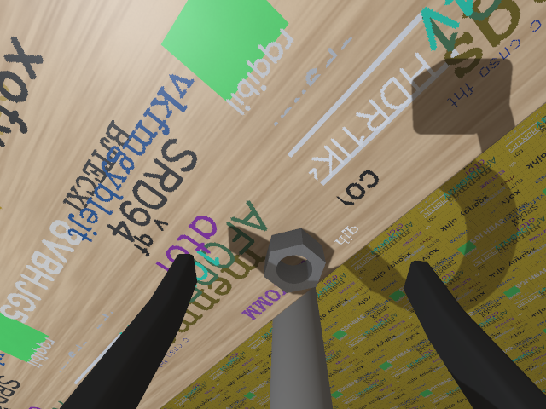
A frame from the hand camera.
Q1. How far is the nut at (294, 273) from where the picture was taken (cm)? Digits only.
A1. 18.3

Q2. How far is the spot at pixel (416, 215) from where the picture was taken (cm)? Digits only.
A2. 104.7

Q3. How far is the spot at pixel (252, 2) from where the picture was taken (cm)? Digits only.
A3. 12.6

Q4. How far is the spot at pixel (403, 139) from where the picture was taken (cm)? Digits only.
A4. 15.1

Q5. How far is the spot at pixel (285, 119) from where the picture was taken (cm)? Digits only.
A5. 14.8

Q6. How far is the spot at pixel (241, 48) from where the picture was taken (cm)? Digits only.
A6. 13.4

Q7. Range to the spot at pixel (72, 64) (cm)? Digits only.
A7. 13.9

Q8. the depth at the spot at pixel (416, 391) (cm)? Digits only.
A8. 151.5

